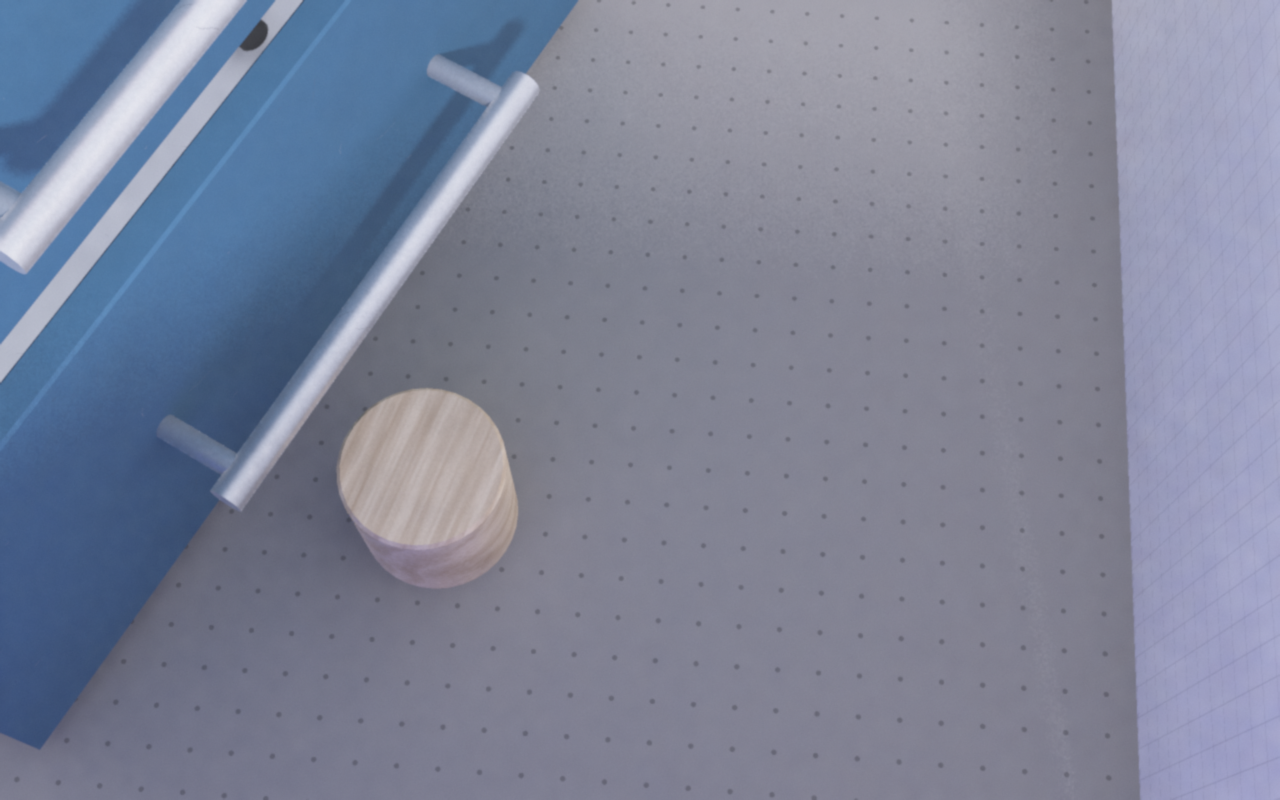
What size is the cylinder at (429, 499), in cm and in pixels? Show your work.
Physical size ≈ 7.0 cm
Edges: (402, 392), (451, 586)
Size in pixels = √((451 - 402)² + (586 - 392)²) = 200 px
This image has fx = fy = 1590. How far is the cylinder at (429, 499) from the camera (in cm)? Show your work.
Distance = focal length × physical size / size in pixels = 1590 × 7.0 / 200 = 55.6 cm
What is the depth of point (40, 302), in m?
0.576
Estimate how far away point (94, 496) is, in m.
0.467
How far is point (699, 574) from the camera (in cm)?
55.2
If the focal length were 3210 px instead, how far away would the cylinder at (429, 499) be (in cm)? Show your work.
Distance = focal length × physical size / size in pixels = 3210 × 7.0 / 200 = 112.3 cm
